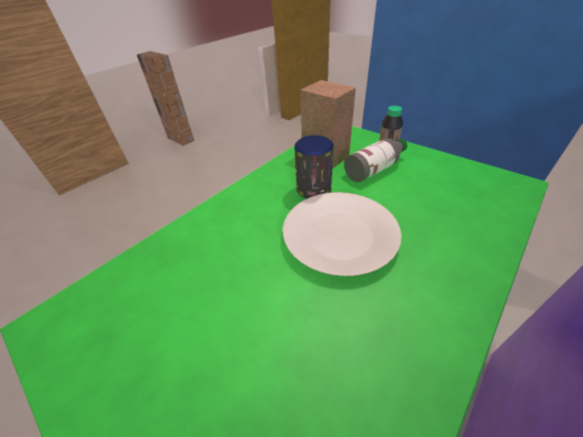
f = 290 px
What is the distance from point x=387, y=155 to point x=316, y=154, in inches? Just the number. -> 7.4
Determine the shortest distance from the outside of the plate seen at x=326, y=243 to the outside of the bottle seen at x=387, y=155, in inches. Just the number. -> 2.2
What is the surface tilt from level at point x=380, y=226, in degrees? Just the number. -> 23
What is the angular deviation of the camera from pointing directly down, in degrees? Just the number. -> 47
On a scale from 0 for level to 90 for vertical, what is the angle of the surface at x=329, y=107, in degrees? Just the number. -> 90
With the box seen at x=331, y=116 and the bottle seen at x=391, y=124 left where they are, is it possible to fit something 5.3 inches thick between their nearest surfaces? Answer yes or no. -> No
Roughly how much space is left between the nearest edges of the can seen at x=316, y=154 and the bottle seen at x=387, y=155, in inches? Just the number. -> 1.9
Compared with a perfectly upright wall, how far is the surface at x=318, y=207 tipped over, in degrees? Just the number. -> 67
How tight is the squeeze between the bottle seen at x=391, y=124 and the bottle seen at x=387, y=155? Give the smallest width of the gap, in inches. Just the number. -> 0.3
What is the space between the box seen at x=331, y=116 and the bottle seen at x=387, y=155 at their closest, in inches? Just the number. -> 1.3
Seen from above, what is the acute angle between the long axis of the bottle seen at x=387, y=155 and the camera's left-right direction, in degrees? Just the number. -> 36
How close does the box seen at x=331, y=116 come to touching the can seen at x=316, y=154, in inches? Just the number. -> 2.0
